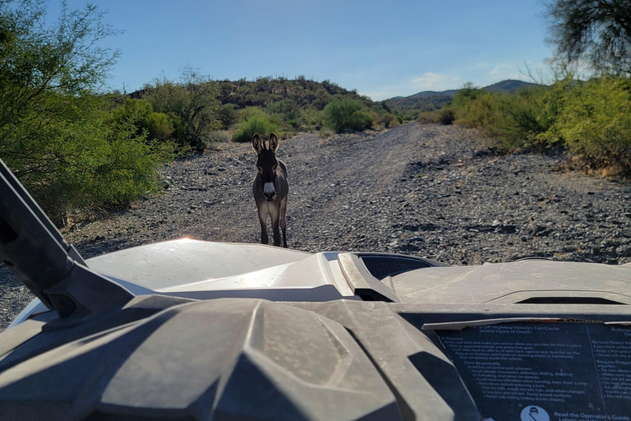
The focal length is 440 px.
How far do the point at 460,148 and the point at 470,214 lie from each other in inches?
453

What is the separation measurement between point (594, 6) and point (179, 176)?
1714 cm

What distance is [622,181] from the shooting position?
1070 centimetres

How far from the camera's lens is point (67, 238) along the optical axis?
8383 mm

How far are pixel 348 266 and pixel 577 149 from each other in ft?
42.1

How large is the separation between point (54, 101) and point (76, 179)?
56.5 inches

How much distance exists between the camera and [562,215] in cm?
816

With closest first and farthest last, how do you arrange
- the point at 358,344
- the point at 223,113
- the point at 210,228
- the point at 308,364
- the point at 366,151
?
the point at 308,364
the point at 358,344
the point at 210,228
the point at 366,151
the point at 223,113

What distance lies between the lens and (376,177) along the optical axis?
14.5 m

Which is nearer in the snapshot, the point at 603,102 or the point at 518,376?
the point at 518,376

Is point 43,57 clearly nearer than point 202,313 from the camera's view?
No

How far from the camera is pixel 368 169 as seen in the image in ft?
53.3

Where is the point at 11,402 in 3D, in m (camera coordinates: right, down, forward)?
(-0.72, 0.45, 1.05)

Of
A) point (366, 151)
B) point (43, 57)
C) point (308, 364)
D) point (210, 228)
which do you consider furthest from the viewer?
point (366, 151)

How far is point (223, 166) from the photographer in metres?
17.8

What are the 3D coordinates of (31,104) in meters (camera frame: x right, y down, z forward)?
(-4.84, -1.80, 7.55)

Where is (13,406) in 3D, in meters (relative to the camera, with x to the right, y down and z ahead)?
(-0.71, 0.46, 1.05)

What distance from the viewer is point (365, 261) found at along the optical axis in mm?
2537

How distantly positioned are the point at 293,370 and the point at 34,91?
28.0ft

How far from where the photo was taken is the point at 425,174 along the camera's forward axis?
1416 centimetres

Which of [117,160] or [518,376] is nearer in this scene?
[518,376]

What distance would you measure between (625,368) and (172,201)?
11.8 m

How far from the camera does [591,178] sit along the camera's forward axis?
11469 mm
